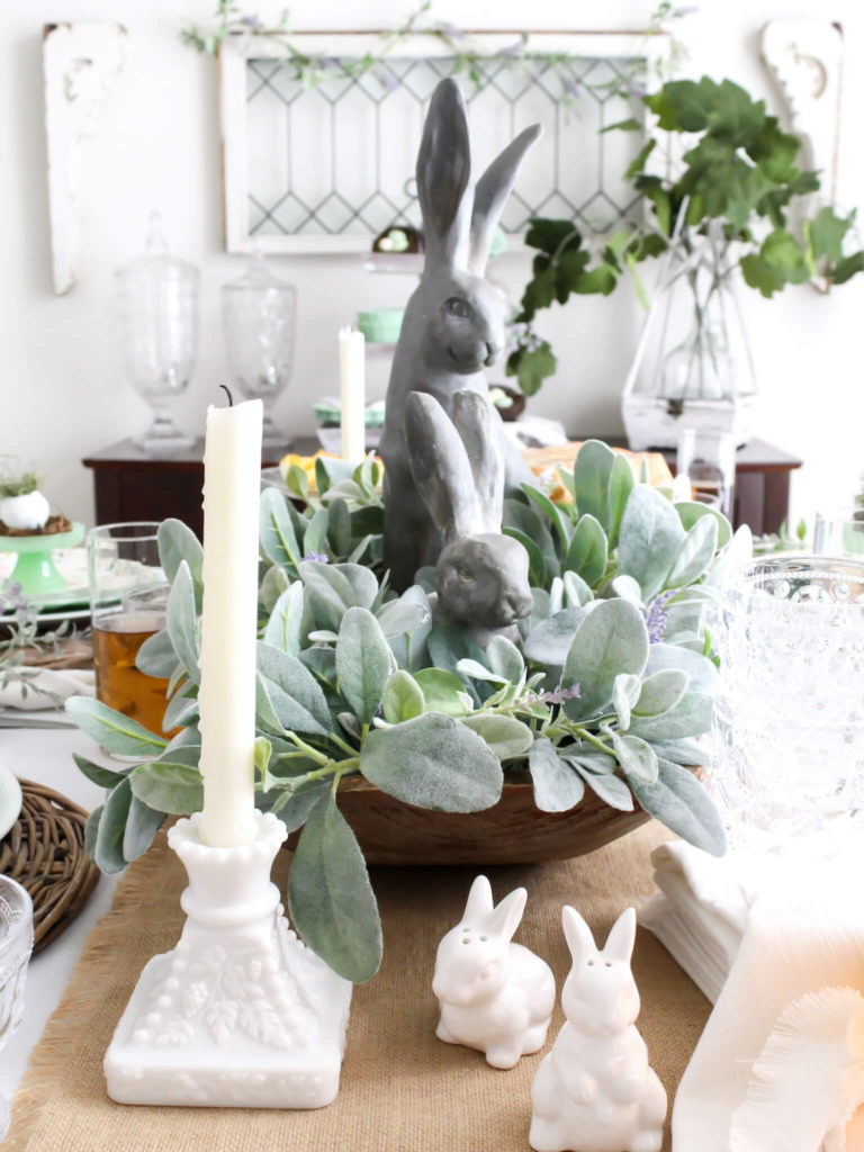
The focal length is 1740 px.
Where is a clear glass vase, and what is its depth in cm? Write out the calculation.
Position in the image: (159, 332)
Edge pixels: (154, 212), (163, 447)
Span in pixels = √((163 - 154)² + (447 - 212)²) = 235 px
True span ≈ 38.6 cm
Distance from the camera = focal length × true span / span in pixels = 1740 × 38.6 / 235 = 285.8 cm
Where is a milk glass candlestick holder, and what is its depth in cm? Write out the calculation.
Position in the image: (232, 995)
Edge pixels: (223, 1105), (257, 812)
Span in pixels = √((257 - 223)² + (1105 - 812)²) = 295 px
True span ≈ 12.5 cm
Distance from the camera = focal length × true span / span in pixels = 1740 × 12.5 / 295 = 73.7 cm
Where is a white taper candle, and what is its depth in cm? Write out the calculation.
Position in the image: (230, 624)
Edge pixels: (226, 846), (233, 406)
Span in pixels = √((233 - 226)² + (846 - 406)²) = 440 px
True span ≈ 17.8 cm
Distance from the camera = focal length × true span / span in pixels = 1740 × 17.8 / 440 = 70.4 cm
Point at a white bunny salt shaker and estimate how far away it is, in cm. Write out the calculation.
Position in the image: (492, 981)
Edge pixels: (478, 875), (504, 1067)
Span in pixels = √((504 - 478)² + (1067 - 875)²) = 194 px
True span ≈ 8.4 cm
Distance from the camera = focal length × true span / span in pixels = 1740 × 8.4 / 194 = 75.3 cm
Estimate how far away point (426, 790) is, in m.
0.718
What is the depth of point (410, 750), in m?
0.725
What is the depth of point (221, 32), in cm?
282.8
